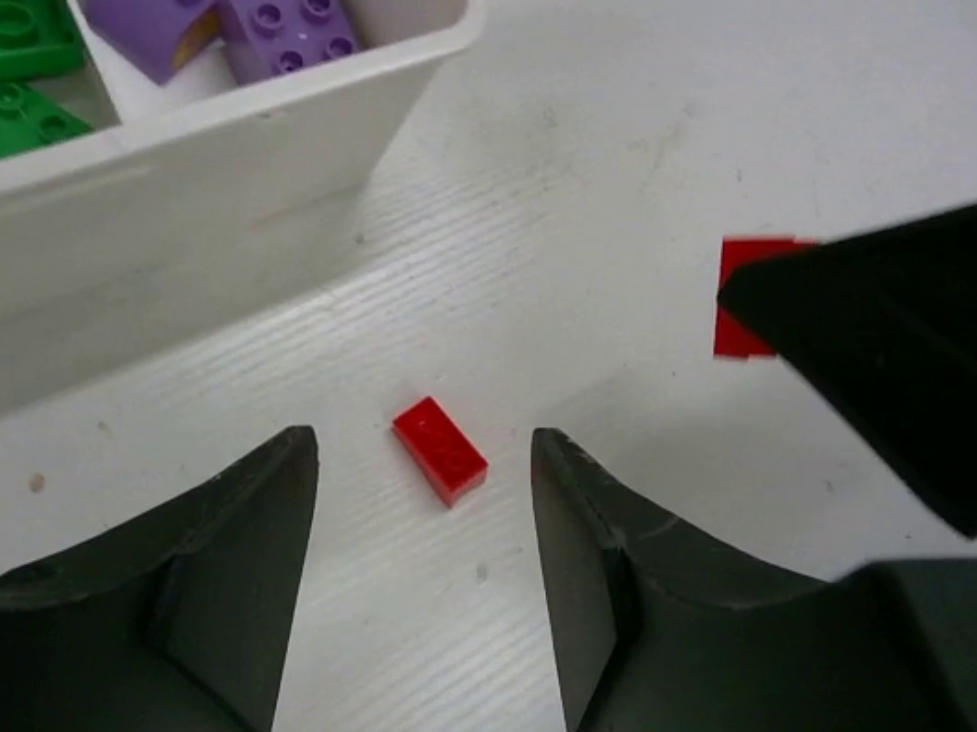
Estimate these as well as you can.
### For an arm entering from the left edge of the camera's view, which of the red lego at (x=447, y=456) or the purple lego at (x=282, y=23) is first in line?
the purple lego

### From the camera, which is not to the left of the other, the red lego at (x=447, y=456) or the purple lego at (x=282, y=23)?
the red lego

